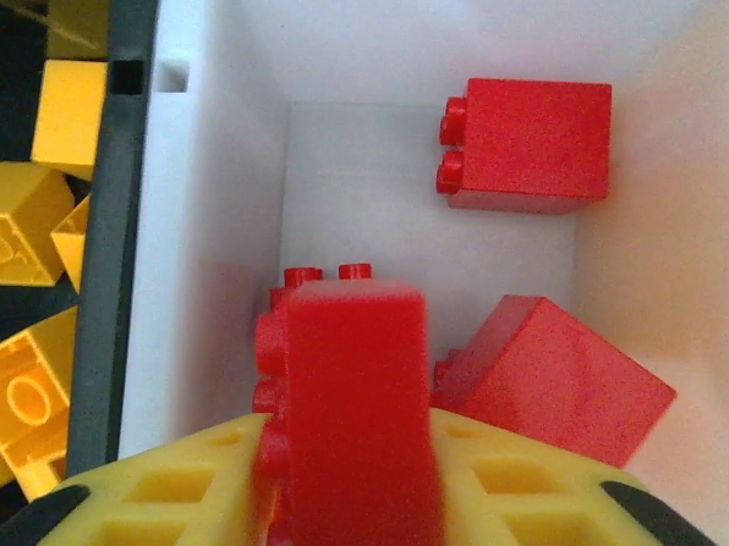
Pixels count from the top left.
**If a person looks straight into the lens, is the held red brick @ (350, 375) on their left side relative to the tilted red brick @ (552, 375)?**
no

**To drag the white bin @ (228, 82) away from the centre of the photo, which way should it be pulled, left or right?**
left

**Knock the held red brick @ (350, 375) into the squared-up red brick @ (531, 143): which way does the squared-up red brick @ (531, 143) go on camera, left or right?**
right

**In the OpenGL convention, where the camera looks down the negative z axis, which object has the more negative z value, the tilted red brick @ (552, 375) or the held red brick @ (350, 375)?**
the tilted red brick

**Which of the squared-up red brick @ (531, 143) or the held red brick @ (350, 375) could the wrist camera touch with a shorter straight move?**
the held red brick

